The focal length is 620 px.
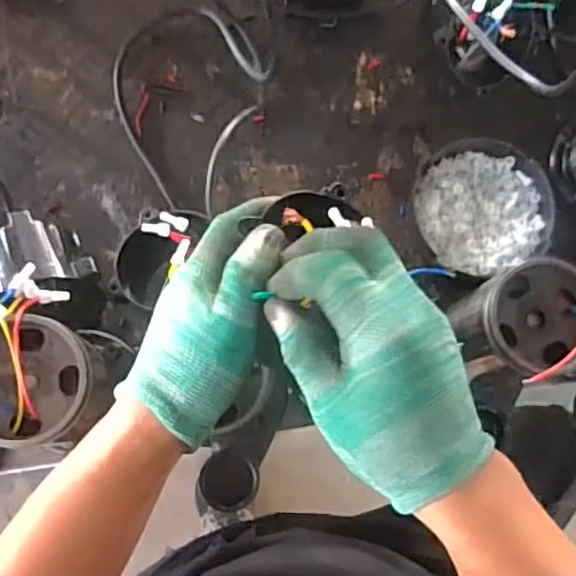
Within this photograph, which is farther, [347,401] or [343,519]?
[343,519]

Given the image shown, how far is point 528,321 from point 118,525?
13.16 inches

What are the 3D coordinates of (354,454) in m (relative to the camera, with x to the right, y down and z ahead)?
(0.033, 0.083, 0.300)

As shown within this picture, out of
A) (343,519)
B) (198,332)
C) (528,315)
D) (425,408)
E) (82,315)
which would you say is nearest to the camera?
(425,408)

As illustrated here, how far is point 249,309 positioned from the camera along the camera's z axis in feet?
1.103

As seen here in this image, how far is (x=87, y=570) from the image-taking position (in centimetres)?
33.2

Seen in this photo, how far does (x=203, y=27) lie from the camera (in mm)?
680

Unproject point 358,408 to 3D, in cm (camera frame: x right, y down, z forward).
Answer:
(3.4, 5.8, 29.1)

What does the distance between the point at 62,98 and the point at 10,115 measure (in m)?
0.053

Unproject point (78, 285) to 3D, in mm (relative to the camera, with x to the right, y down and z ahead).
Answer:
(-177, 0, 539)

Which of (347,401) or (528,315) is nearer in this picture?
(347,401)

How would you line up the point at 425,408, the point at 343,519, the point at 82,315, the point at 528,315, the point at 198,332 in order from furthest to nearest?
1. the point at 343,519
2. the point at 82,315
3. the point at 528,315
4. the point at 198,332
5. the point at 425,408

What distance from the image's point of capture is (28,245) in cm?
49.9

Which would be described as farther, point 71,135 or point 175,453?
point 71,135

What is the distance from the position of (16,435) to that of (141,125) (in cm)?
35.1

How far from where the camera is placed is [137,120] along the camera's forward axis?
65.7 centimetres

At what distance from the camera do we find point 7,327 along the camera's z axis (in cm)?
42.6

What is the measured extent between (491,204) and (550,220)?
61mm

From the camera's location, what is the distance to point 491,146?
0.626m

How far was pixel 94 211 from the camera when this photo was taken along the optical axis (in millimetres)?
640

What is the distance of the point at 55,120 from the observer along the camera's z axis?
2.154 ft

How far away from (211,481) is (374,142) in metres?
0.389

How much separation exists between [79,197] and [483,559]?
51.3 centimetres
